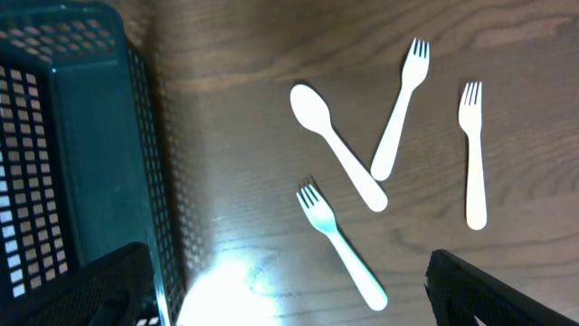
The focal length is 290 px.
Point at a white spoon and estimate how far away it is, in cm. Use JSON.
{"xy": [308, 104], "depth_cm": 30.7}
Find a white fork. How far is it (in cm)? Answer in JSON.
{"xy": [471, 100], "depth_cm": 32.0}
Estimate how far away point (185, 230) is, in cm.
31.1
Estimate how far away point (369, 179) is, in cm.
31.4
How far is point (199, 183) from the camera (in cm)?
31.1
